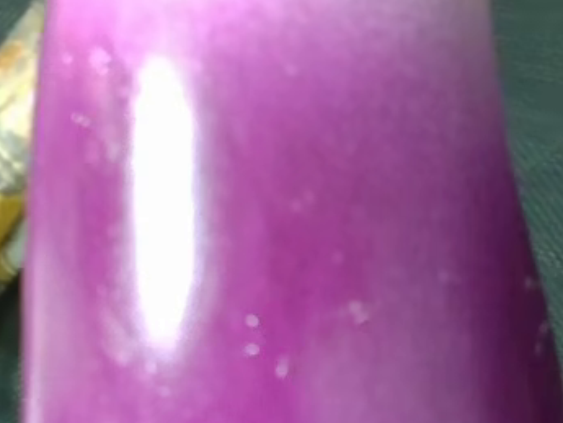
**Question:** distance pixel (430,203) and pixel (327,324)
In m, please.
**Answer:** 0.013

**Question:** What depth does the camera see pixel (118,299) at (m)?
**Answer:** 0.075

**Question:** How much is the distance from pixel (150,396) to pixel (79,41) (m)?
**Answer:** 0.028

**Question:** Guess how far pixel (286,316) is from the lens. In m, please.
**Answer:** 0.072

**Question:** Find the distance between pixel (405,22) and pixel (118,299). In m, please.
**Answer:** 0.030

